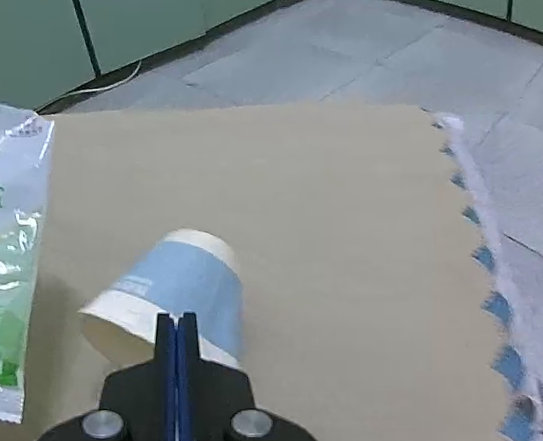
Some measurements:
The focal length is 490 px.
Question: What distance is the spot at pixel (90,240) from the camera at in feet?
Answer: 1.1 ft

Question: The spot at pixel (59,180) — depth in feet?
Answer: 1.2 ft

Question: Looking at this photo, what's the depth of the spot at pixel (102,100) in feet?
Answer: 5.2 ft

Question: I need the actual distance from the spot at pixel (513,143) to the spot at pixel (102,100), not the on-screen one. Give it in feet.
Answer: 4.3 ft

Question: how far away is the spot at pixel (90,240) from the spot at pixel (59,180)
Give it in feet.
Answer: 0.3 ft

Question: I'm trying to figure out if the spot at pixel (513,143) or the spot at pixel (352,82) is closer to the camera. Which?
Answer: The spot at pixel (513,143)

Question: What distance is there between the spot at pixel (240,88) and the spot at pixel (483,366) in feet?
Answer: 4.6 ft

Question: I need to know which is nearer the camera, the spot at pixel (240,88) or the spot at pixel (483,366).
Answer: The spot at pixel (483,366)

